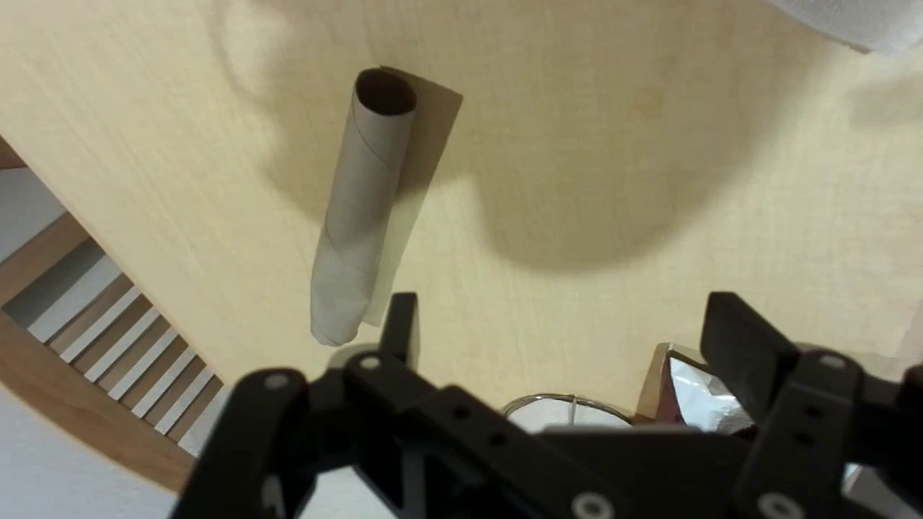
check: width of the core < 20 millimetres?
[A] No [B] Yes
A
